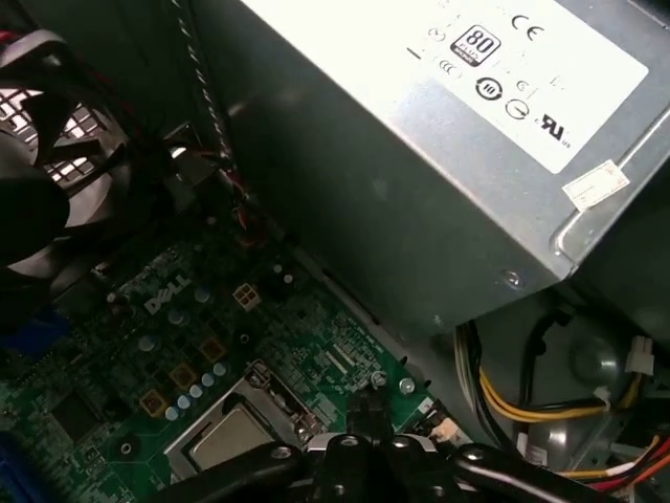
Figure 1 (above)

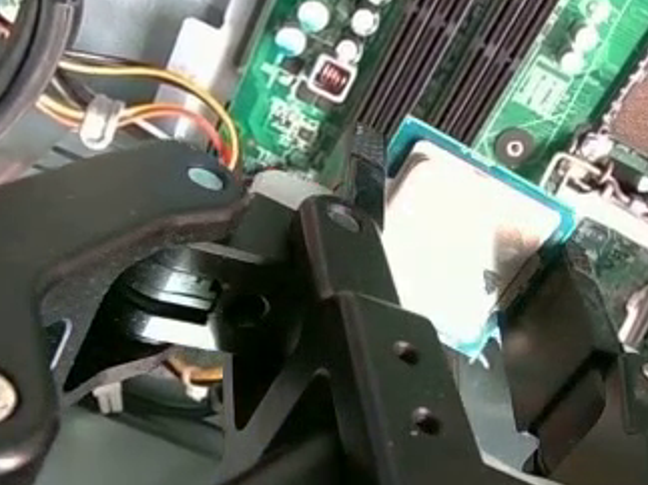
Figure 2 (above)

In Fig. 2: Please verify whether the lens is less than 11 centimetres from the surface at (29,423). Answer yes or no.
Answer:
yes
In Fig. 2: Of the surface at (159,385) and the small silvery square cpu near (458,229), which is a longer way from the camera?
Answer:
surface at (159,385)
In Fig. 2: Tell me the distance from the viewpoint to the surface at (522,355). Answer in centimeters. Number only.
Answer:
14.1
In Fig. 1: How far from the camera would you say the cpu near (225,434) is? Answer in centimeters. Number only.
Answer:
19.6
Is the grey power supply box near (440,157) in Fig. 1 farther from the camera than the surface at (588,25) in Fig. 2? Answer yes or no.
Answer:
no
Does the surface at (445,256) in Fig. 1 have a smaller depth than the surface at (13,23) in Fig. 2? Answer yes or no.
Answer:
yes
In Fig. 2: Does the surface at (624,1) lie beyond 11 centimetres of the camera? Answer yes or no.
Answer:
yes
